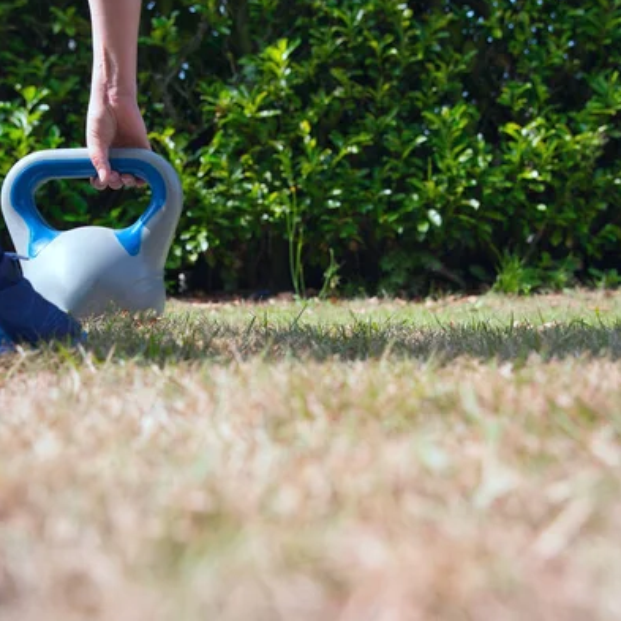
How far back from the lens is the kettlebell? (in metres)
1.55 m
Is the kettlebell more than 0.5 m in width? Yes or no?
no
